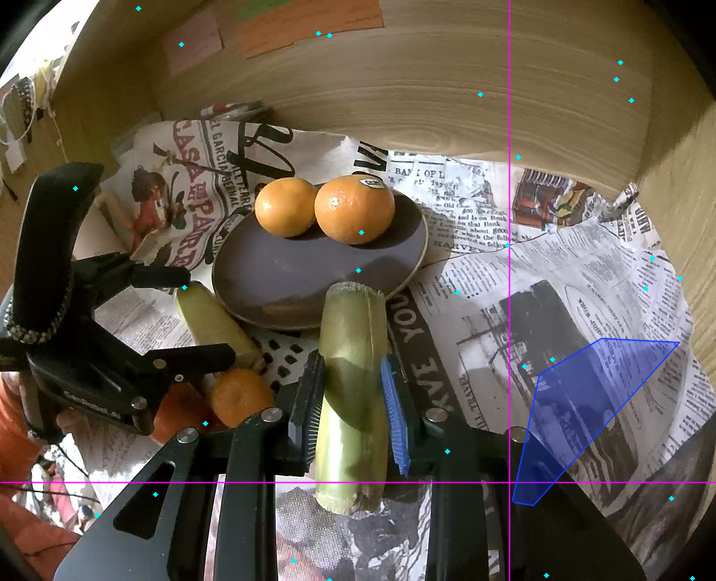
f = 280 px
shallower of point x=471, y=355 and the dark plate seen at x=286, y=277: point x=471, y=355
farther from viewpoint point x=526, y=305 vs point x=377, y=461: point x=526, y=305
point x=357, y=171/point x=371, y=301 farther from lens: point x=357, y=171
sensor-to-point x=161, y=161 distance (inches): 11.5
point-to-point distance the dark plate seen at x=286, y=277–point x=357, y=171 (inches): 6.7
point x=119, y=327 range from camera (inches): 8.7
